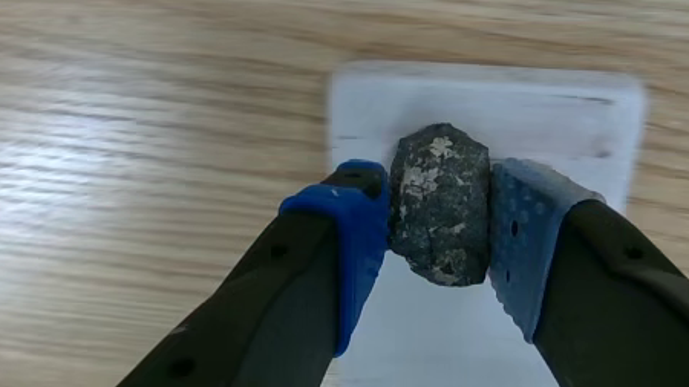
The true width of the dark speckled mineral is 0.020m.
